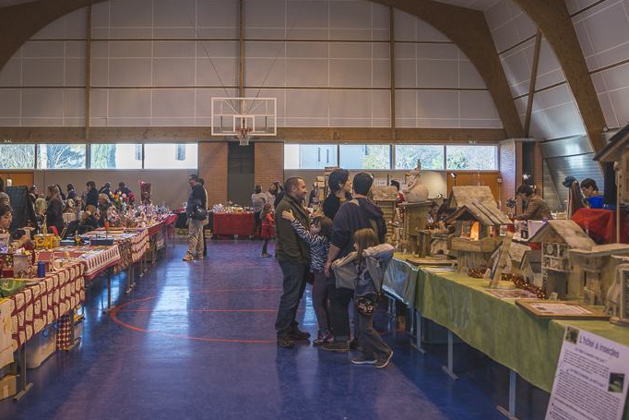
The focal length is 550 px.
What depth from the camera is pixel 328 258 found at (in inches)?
181

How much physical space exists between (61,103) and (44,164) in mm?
1866

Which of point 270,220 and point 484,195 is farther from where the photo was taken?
point 270,220

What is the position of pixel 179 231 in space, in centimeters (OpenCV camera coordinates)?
(-396, 61, 1573)

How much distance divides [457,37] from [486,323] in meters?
14.5

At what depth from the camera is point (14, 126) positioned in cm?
1508

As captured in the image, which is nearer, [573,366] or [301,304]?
[573,366]

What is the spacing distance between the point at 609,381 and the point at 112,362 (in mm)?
3502

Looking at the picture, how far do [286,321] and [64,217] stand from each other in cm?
360

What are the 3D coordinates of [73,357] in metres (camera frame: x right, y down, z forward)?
(-2.03, 1.24, 4.48)

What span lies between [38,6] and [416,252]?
1420 cm

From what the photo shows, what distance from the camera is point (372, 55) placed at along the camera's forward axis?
16371 mm

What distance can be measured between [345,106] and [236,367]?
1279 centimetres

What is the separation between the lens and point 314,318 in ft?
20.1

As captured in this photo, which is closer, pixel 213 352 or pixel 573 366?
pixel 573 366

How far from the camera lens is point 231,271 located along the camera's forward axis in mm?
9109

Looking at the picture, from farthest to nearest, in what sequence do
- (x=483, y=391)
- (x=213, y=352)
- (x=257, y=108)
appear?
(x=257, y=108), (x=213, y=352), (x=483, y=391)

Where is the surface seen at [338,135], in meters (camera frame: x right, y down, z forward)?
(0.64, -2.20, 16.27)

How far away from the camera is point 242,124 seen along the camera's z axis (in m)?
15.5

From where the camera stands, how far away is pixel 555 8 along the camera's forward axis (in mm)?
12696

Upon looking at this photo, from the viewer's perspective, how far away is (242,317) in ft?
19.9

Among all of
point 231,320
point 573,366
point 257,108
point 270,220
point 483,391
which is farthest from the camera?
point 257,108

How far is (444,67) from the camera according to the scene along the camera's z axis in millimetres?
16743
